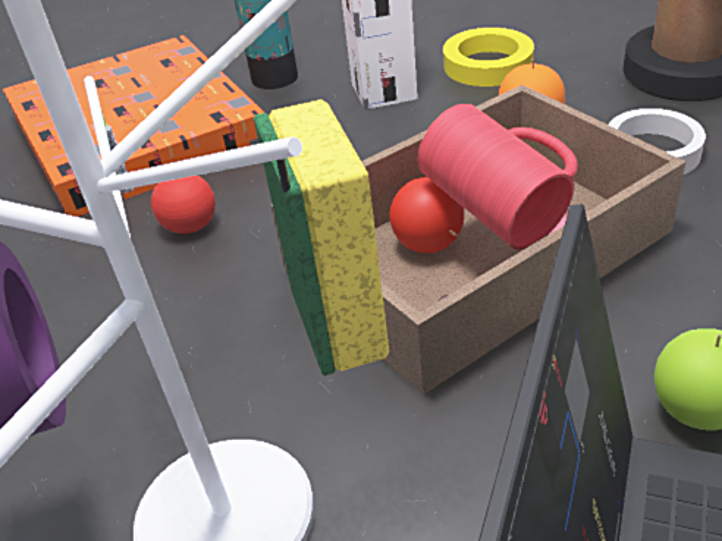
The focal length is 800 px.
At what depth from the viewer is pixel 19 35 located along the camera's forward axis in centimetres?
32.0

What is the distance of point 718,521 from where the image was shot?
0.487 meters

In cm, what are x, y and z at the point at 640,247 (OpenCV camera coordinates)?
(25.2, -2.1, 70.8)

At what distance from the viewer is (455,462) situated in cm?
55.9

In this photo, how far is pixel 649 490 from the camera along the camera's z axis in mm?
509

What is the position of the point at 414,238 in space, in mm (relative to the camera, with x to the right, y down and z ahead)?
(48, -28, 702)

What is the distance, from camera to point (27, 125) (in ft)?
3.001

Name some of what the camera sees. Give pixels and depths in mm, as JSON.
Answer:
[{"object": "sponge", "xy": [327, 236], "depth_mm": 298}]

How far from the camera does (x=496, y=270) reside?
599mm

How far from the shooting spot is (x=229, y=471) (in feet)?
1.832

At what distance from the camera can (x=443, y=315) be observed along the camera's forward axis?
577 mm
